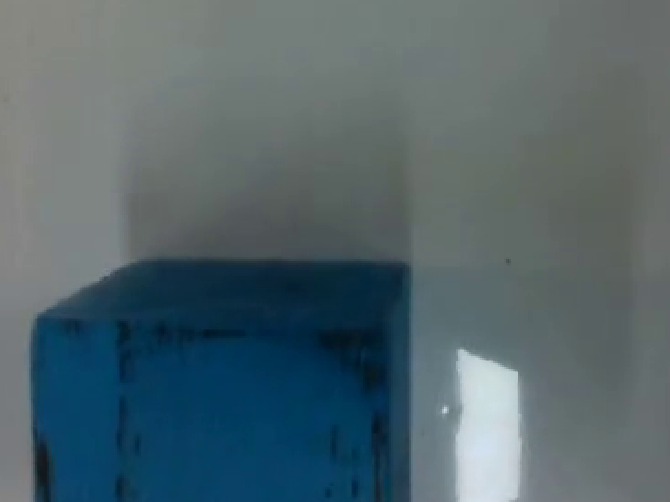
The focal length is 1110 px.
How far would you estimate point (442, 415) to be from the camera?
0.192m

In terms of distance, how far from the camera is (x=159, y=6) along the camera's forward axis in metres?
0.189

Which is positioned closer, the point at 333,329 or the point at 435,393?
the point at 333,329

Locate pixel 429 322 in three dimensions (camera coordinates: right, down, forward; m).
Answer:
(0.016, 0.012, 0.190)

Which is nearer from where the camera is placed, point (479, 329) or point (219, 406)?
point (219, 406)

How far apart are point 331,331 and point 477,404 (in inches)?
2.27

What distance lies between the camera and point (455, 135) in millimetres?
184

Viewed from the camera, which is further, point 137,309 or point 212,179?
point 212,179

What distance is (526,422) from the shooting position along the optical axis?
19.0cm

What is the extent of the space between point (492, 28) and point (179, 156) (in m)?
0.057

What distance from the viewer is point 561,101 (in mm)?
181

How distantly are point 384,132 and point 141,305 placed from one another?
0.054 m

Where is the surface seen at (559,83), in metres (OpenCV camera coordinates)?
(0.037, -0.028, 0.180)

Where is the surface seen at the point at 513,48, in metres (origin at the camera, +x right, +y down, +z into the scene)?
(0.029, -0.033, 0.181)

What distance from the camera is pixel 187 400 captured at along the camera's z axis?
144 millimetres

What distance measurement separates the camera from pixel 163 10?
0.620 ft

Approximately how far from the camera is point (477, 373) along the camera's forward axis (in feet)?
0.622

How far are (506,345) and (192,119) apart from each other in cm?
6.6

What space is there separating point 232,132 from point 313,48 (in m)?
0.020

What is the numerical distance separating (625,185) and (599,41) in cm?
2.4

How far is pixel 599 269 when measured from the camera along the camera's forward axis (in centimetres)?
18.4
